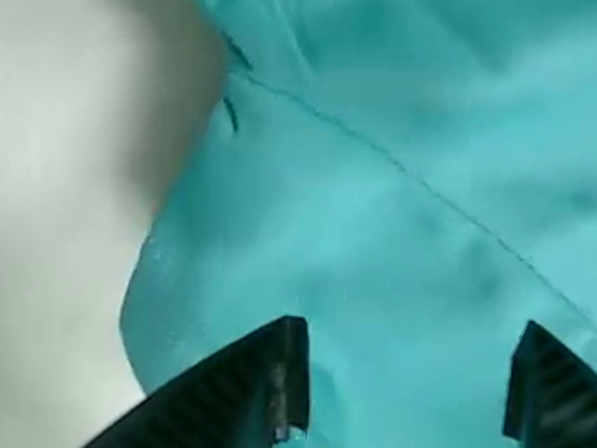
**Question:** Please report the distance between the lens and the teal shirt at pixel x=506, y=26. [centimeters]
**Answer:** Relative to the camera, the teal shirt at pixel x=506, y=26 sits at a depth of 16.1 centimeters.

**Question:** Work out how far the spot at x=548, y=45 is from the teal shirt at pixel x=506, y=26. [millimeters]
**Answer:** Measured point to point, the spot at x=548, y=45 and the teal shirt at pixel x=506, y=26 are 10 millimeters apart.

